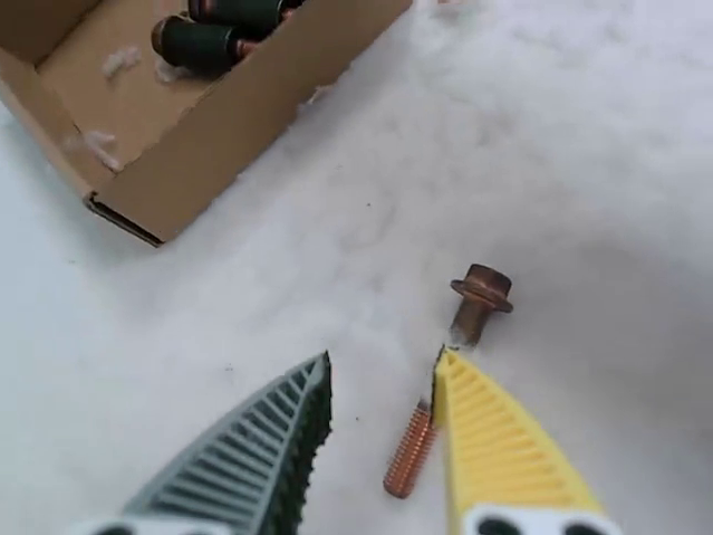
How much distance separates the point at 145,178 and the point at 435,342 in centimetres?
12.7

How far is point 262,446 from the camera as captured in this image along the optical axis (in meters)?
0.097

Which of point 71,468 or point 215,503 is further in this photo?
point 71,468

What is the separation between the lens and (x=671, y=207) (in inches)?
6.65

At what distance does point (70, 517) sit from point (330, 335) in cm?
12.3

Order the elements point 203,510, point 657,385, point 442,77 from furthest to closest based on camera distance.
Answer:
point 442,77 → point 657,385 → point 203,510

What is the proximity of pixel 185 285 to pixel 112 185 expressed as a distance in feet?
0.162

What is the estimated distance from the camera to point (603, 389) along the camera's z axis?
15.6cm

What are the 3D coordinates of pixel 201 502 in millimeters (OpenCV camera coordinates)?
(-26, 39, 83)

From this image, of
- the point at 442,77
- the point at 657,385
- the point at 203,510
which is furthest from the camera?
the point at 442,77

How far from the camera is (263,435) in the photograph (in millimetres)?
100

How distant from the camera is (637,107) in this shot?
7.23 inches

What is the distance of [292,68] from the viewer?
20.4 cm

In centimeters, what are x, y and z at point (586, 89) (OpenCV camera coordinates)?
(8.7, -6.7, 19.2)

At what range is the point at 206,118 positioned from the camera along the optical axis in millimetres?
194

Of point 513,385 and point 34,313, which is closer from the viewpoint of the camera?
point 513,385

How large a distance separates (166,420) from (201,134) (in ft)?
0.367

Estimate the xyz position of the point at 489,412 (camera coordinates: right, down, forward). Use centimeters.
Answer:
(2.8, 3.1, 10.7)

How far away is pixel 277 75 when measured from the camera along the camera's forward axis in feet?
0.659

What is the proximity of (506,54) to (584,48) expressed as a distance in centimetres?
2.9

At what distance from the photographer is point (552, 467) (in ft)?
0.299

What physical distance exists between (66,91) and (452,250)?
0.756 feet
